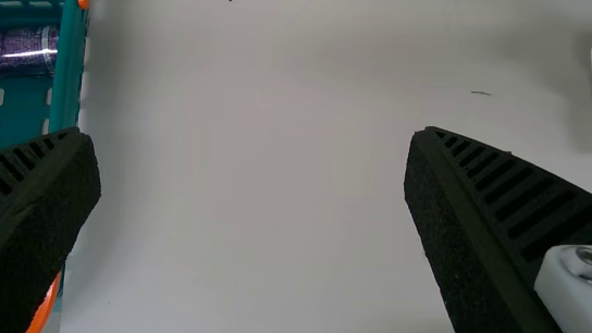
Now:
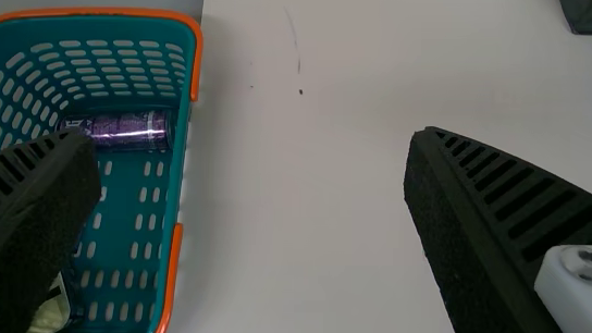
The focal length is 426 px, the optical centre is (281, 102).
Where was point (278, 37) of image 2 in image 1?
out of view
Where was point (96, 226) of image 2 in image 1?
out of view
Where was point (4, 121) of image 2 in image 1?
out of view
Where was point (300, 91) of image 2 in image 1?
[230, 0]
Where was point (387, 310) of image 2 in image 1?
[330, 253]
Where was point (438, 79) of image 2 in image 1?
out of view
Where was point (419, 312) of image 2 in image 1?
[366, 253]
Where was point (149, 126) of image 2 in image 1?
[44, 45]
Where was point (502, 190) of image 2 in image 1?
on the gripper
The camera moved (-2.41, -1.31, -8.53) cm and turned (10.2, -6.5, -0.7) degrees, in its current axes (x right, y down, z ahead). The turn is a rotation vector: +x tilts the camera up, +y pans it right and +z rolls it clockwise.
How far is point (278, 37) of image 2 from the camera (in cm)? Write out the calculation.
Same point in image 1: out of view, so can't triangulate
Depth by eye ~ 54.2 cm
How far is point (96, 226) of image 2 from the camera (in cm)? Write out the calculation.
Same point in image 1: out of view, so can't triangulate
Depth by eye ~ 56.4 cm
